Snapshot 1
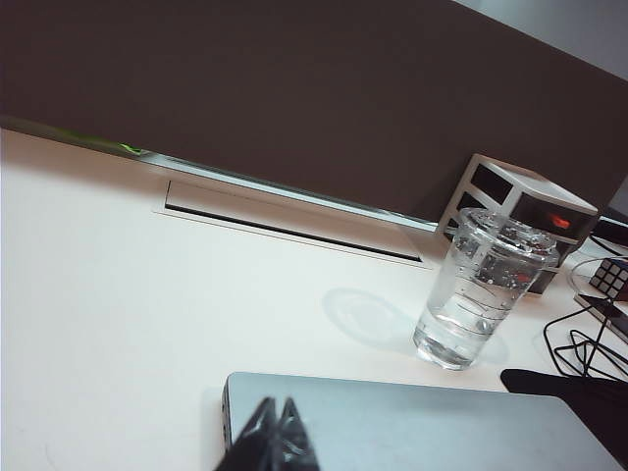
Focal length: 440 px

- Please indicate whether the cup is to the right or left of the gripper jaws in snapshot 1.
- Right.
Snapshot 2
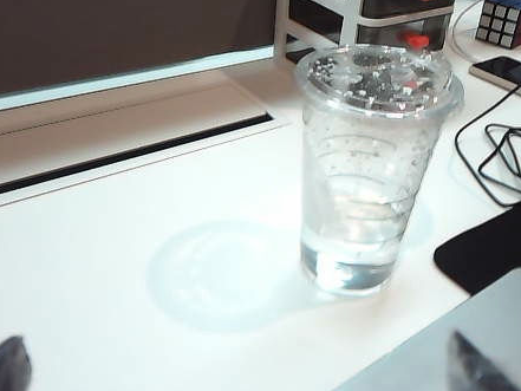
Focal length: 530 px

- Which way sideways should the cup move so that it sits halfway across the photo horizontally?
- Left.
